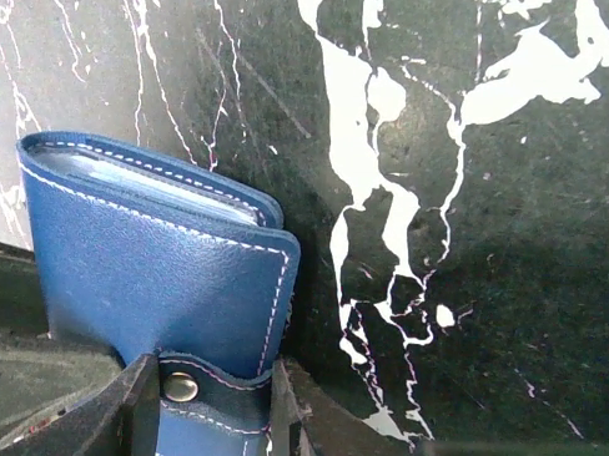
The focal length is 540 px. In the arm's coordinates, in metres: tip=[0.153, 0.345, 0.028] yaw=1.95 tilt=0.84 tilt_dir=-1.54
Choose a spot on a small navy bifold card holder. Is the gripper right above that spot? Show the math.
Small navy bifold card holder: at (167, 252)
Where the gripper would land: (215, 366)
Gap right in the image ≈ -0.005 m
Gap up in the image ≈ 0.038 m
Image right, in the arm's axes = (cos(yaw), sin(yaw)) = (cos(1.95), sin(1.95)) = (-0.370, 0.929)
Image up, in the arm's axes = (-sin(yaw), cos(yaw)) = (-0.929, -0.370)
Move = gap right × image right + gap up × image up = -0.005 × (-0.370, 0.929) + 0.038 × (-0.929, -0.370) = (-0.033, -0.019) m
New position = tip + move = (0.153, 0.345) + (-0.033, -0.019) = (0.120, 0.326) m
Distance to move = √((-0.033)² + (-0.019)²) = 0.038 m
Lined up (within 0.02 m)? 0.038 ≥ 0.02, so no
